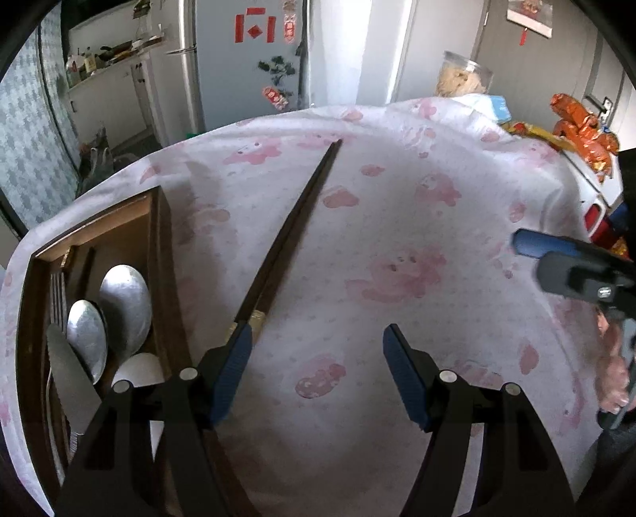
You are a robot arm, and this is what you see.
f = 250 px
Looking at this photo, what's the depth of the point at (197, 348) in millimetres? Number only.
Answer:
127
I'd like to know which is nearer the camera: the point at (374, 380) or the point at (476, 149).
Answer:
point at (374, 380)
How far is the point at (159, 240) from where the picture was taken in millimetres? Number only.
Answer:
141
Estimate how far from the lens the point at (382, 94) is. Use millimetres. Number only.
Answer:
684
